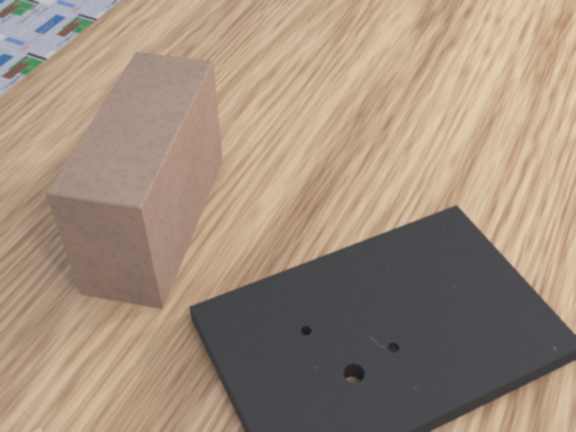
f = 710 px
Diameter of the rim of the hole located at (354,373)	1.1 cm
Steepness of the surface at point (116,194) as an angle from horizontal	0 deg
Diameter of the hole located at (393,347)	0.6 cm
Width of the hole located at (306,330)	0.6 cm
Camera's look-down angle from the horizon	46 deg
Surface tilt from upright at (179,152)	0 deg
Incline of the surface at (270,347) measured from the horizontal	0 deg
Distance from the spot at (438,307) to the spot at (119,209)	17.6 cm
